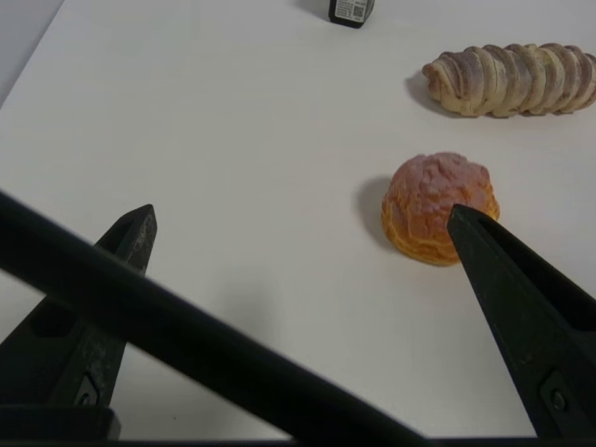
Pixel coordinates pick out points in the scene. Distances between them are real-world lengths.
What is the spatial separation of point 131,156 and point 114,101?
76 millimetres

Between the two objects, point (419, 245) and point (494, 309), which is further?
point (419, 245)

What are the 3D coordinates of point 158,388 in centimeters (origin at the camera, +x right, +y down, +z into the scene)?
(-7.9, 9.4, 22.0)

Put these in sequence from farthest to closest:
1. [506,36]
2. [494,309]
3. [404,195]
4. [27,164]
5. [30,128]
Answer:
[506,36] → [30,128] → [27,164] → [404,195] → [494,309]

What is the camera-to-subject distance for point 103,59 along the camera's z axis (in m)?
0.391

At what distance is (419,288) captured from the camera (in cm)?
26.7

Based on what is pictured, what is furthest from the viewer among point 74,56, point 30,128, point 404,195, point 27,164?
point 74,56

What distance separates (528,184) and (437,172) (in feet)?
0.402

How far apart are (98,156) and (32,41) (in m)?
0.199

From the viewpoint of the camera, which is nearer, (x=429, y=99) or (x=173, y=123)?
(x=173, y=123)

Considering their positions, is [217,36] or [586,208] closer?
[586,208]

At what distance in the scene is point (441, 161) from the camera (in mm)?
253

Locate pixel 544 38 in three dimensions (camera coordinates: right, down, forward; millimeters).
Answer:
(263, -198, 447)

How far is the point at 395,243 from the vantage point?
10.94 inches

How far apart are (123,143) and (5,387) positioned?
0.983 feet

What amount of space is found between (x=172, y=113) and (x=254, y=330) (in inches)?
8.38

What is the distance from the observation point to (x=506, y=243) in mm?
104

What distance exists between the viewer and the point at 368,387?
23.0 centimetres

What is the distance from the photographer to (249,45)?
0.415 metres

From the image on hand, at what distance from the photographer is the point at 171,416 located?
0.213 metres

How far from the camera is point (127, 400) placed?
215mm

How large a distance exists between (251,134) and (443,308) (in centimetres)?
20.1

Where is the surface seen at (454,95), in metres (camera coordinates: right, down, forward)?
(0.132, -0.108, 0.349)
